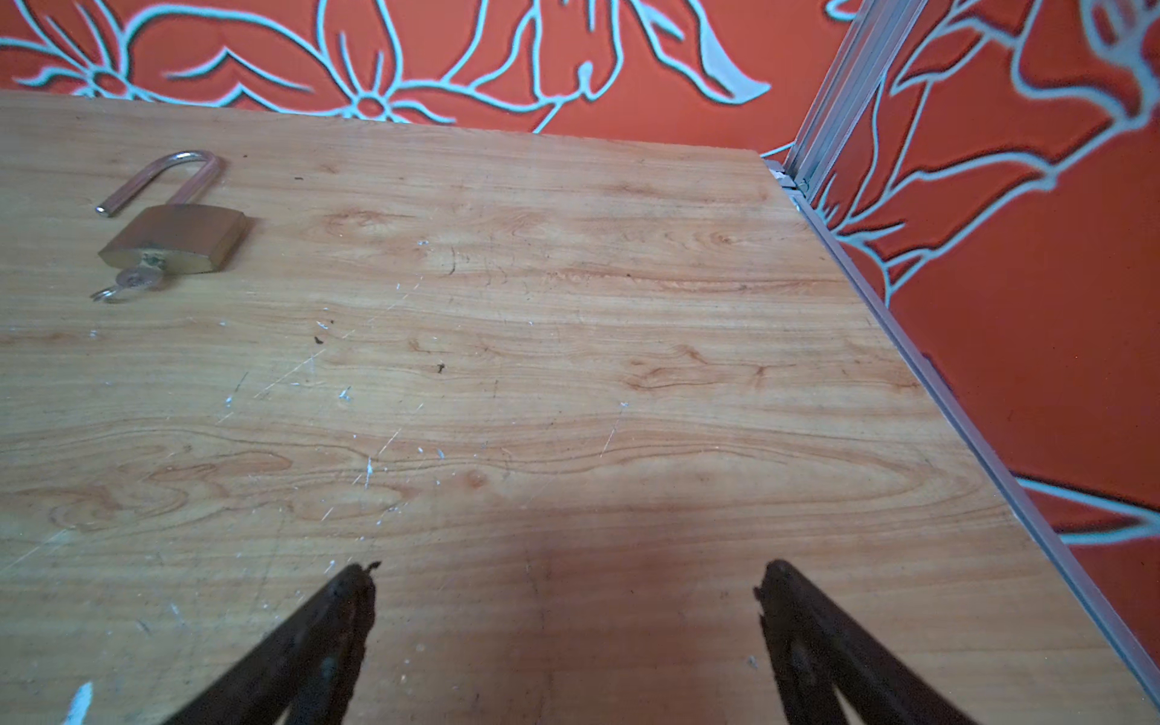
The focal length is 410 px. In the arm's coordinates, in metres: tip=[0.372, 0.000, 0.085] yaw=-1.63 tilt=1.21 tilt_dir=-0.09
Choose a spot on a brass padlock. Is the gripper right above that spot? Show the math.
Brass padlock: pixel (179, 237)
Where the gripper would land: (545, 643)
Offset right in the picture ≈ -0.223 m
Offset up in the picture ≈ 0.183 m
Picture right, in the arm's axes = (cos(yaw), sin(yaw)) = (cos(-1.63), sin(-1.63)) = (-0.059, -0.998)
Picture up, in the arm's axes = (-sin(yaw), cos(yaw)) = (0.998, -0.059)
Move = offset right * picture right + offset up * picture up = -0.223 * (-0.059, -0.998) + 0.183 * (0.998, -0.059) = (0.196, 0.212) m
Target = tip + move = (0.372, 0.000) + (0.196, 0.212) = (0.568, 0.212) m
Length of the move = sqrt(0.196^2 + 0.212^2) = 0.289 m
Lined up (within 0.02 m)? 0.289 >= 0.02, so no
